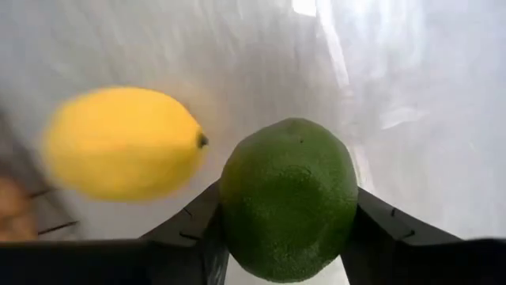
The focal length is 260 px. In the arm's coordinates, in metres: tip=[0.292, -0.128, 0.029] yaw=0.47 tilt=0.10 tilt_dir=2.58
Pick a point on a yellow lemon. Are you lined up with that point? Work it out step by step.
Yellow lemon: pixel (125, 141)
Spot straight below the gripper: (280, 188)
Offset right in the image ~ -0.059 m
Offset up in the image ~ 0.022 m
Image right, in the arm's axes = (cos(yaw), sin(yaw)) = (cos(0.47), sin(0.47)) = (0.892, 0.453)
Image up, in the arm's axes = (-sin(yaw), cos(yaw)) = (-0.453, 0.892)
Move = offset right * image right + offset up * image up = -0.059 * (0.892, 0.453) + 0.022 * (-0.453, 0.892) = (-0.063, -0.007) m
Target = tip + move = (0.292, -0.128) + (-0.063, -0.007) = (0.229, -0.135) m
Distance to move = sqrt((-0.063)**2 + (-0.007)**2) = 0.063 m
Lined up (within 0.02 m)? 0.063 >= 0.02, so no
